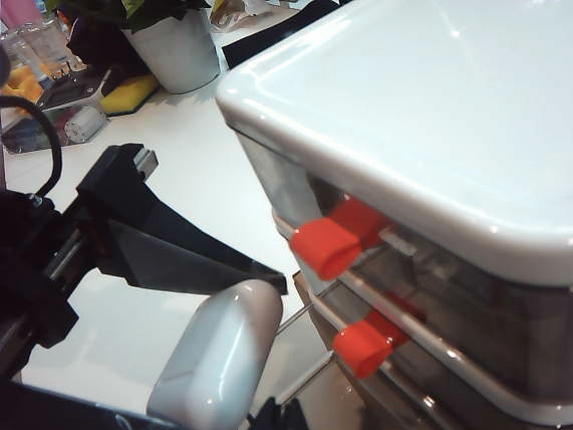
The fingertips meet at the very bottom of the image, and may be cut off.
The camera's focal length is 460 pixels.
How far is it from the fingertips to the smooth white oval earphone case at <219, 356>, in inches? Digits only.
2.4
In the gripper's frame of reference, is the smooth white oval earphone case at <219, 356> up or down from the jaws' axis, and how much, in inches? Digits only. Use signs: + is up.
-1.2
